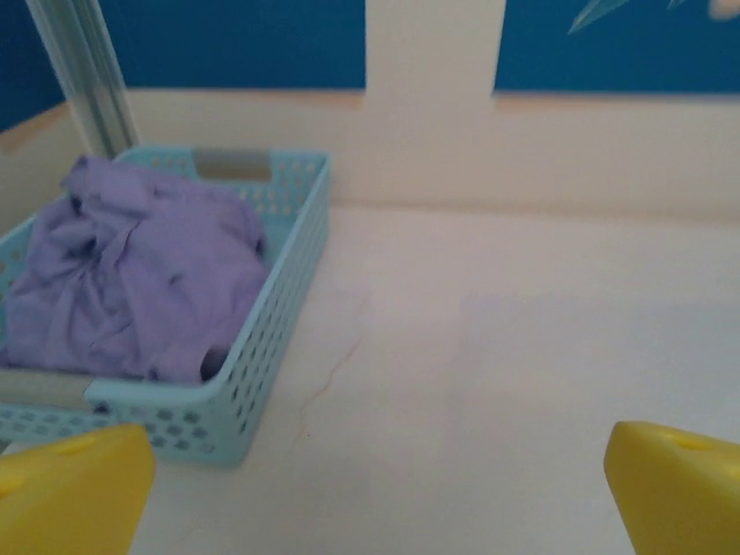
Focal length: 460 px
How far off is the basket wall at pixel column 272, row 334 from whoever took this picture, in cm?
That's 29.9 centimetres.
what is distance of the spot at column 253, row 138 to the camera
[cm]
The depth is 48.7 centimetres.
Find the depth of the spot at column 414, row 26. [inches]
It's 16.2 inches away.
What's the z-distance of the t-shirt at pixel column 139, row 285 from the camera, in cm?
29.9 centimetres from the camera.
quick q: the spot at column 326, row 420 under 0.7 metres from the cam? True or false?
true
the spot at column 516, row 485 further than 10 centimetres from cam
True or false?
true
